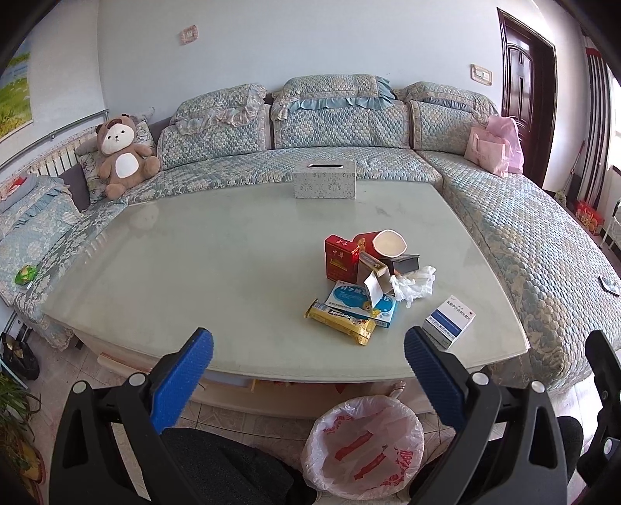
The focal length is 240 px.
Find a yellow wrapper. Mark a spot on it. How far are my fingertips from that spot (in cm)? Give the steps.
Where the fingertips would meet: at (307, 323), depth ~ 13.1 cm
Yellow wrapper: at (342, 321), depth ~ 35.3 cm
Ahead = object depth - fingertip depth = 35.3 - 13.1 = 22.2 cm
Right of the fingertips ~ 5.3 cm
Down from the fingertips ~ 5.7 cm
Straight-line distance = sqrt(ahead**2 + right**2 + down**2) = sqrt(22.2**2 + 5.3**2 + 5.7**2) = 23.5 cm
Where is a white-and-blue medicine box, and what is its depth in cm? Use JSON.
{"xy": [449, 321], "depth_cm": 33.0}
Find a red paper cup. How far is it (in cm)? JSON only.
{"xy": [384, 244], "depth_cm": 40.9}
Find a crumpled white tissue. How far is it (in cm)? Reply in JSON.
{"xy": [413, 286], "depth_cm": 36.7}
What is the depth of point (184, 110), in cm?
141.7
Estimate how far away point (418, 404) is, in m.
0.54
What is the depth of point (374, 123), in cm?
132.5
